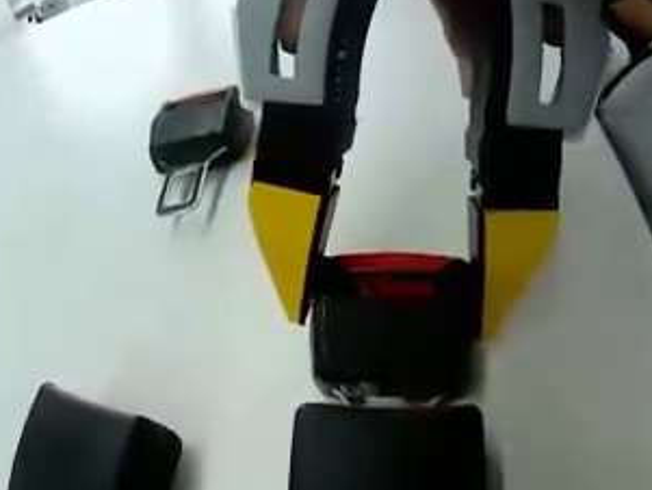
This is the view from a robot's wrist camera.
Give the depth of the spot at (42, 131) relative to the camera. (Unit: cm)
Approximately 30.4 cm.

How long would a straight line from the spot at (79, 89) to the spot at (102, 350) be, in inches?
I get 11.1 in.

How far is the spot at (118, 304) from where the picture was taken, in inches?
6.9 in or so.

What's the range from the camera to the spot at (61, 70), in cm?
It's roughly 39.7 cm from the lens.

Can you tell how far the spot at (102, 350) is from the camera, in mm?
Depth: 163 mm.

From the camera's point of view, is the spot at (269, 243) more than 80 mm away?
yep

